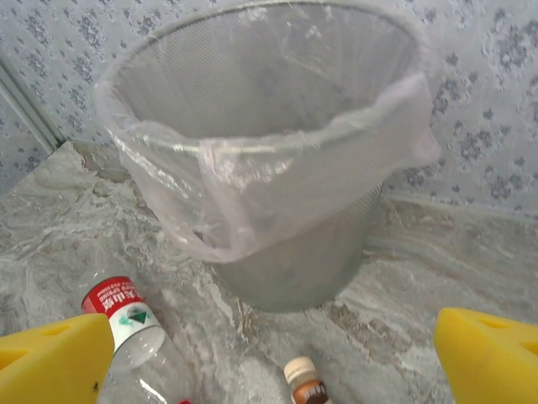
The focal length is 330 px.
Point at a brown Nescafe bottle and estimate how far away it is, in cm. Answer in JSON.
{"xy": [308, 389], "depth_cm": 31.6}
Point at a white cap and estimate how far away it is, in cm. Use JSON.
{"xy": [301, 365], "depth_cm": 33.8}
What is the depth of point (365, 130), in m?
0.202
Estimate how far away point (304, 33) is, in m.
0.369
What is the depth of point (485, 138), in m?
0.419
